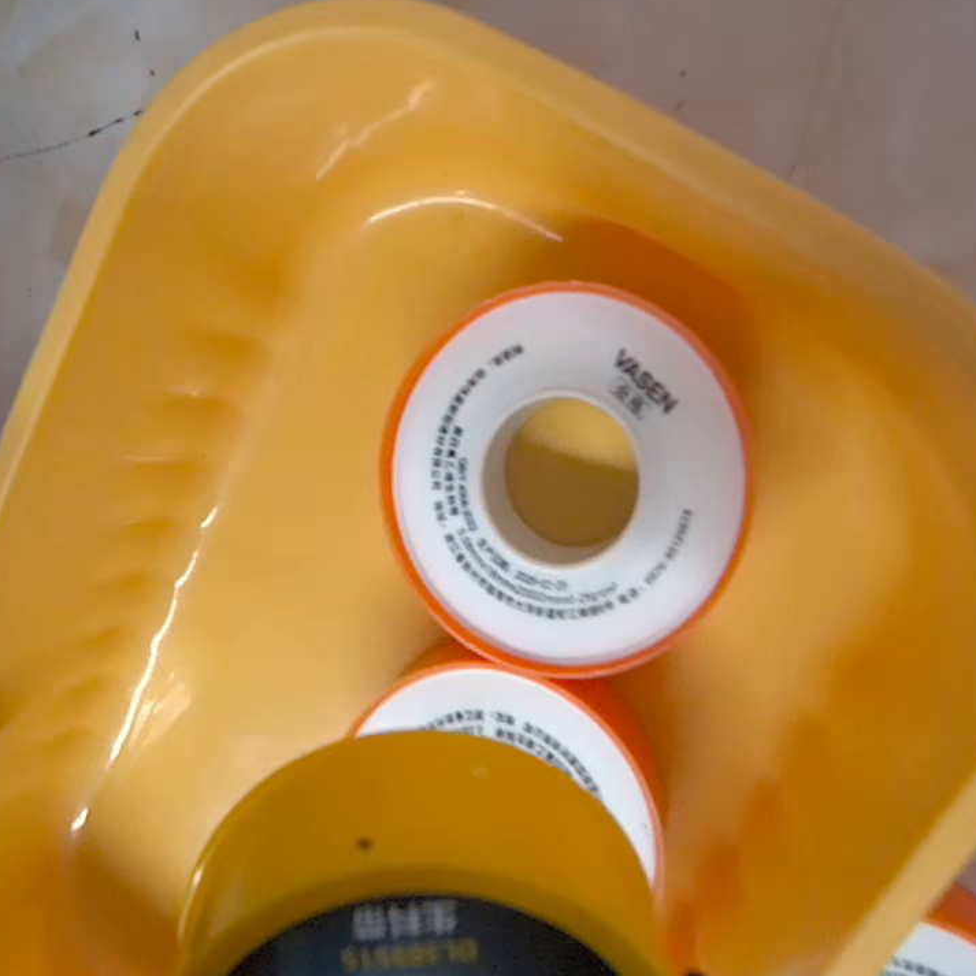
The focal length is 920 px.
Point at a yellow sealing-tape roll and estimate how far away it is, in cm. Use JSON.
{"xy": [415, 860], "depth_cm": 8.1}
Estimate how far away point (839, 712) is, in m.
0.18
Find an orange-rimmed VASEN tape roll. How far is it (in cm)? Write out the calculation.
Location: (571, 431)
Endpoints: (383, 479), (749, 479)
Size in the image = 749 - 383 = 366 px
Actual size ≈ 7.2 cm
Depth = focal length · actual size / size in the image = 920 · 7.2 / 366 = 18.1 cm
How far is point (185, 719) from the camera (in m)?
0.24
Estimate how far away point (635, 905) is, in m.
0.09
